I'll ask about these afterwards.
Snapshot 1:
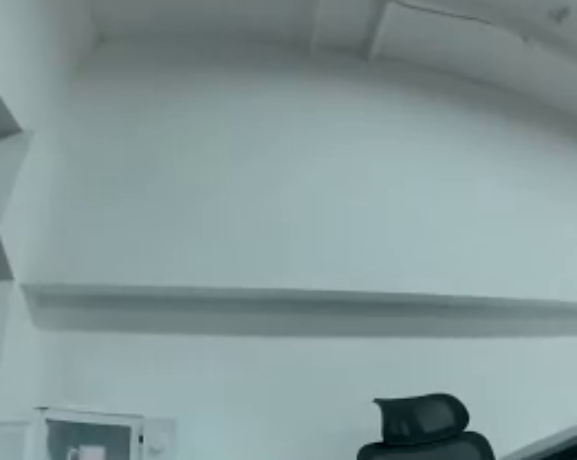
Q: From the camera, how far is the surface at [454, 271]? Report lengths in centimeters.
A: 141.9 cm
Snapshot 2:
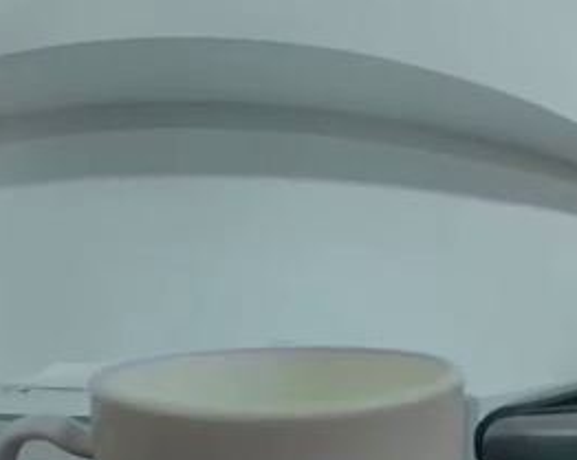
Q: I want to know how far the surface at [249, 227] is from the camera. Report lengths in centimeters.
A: 57.3 cm
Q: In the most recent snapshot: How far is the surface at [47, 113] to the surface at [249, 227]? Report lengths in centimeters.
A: 46.0 cm
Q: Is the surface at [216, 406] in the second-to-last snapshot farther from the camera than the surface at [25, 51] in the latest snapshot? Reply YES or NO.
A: YES
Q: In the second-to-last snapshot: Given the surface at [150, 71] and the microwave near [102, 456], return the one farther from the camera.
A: The surface at [150, 71]
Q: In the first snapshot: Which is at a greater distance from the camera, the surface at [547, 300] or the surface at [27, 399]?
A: The surface at [547, 300]
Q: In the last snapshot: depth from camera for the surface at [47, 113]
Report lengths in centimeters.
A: 57.0 cm
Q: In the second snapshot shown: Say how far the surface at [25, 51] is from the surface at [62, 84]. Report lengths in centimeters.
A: 9.6 cm
